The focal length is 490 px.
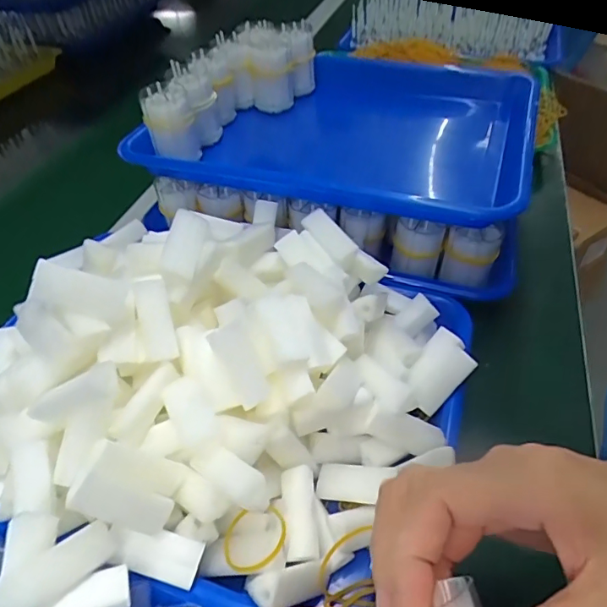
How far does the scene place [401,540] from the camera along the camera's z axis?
0.540ft

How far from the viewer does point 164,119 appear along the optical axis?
0.391 metres

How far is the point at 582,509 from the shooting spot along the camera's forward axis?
0.548 ft

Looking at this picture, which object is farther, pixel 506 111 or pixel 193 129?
pixel 506 111

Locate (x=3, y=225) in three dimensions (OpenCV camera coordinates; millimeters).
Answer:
(-557, -145, 912)

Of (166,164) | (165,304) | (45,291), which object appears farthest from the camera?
(166,164)

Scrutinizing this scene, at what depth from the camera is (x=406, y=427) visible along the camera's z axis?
0.284 metres

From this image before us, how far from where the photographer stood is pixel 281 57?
18.30 inches

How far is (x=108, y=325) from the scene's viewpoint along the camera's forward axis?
0.260m

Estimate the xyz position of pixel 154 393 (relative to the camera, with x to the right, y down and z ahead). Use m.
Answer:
(-0.080, 0.048, 0.264)

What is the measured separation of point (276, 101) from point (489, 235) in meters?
0.254

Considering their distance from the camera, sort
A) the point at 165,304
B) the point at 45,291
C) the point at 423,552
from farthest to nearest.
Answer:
1. the point at 165,304
2. the point at 45,291
3. the point at 423,552

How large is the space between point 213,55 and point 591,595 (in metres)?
0.461

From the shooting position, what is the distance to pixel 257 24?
49.0cm

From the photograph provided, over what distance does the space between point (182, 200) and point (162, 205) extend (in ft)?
0.058

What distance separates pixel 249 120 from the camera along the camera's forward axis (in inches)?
19.37

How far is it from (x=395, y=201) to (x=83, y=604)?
289 millimetres

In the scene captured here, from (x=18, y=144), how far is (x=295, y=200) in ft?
2.029

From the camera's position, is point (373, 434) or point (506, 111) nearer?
point (373, 434)

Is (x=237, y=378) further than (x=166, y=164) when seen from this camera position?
No

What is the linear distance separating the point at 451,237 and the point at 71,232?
31.75 inches

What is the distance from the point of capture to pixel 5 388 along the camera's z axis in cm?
24.1

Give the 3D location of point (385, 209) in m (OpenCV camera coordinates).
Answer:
(0.060, -0.069, 0.357)
